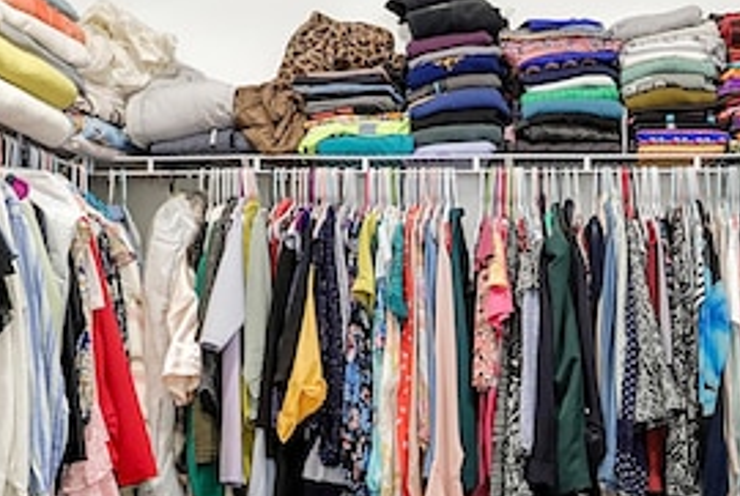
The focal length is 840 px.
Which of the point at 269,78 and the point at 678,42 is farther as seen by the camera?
the point at 269,78

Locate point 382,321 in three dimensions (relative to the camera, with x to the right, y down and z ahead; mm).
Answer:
(45, 223, 2522)

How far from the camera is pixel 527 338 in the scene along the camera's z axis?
2.37 meters

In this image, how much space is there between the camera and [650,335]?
2.29 meters

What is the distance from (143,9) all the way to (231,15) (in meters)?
0.32

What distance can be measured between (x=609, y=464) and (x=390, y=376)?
0.69 metres

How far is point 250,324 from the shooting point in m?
2.60

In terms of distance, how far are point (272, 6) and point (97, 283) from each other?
1332 millimetres

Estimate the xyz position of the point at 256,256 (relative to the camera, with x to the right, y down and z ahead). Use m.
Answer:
(-0.32, 0.04, 2.66)

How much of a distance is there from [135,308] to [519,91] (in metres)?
1.38

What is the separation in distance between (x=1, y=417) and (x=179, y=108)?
133cm

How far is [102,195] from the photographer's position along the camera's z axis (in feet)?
10.3

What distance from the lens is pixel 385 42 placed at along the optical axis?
294cm

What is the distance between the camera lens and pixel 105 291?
242cm

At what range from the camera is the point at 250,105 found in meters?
2.95

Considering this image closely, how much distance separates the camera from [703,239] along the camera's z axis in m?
2.39

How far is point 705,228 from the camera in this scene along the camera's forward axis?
7.97 feet

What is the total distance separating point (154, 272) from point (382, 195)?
732mm

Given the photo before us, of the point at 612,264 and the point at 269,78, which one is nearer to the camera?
the point at 612,264

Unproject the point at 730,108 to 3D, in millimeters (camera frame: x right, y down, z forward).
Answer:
(1165, -459, 2619)
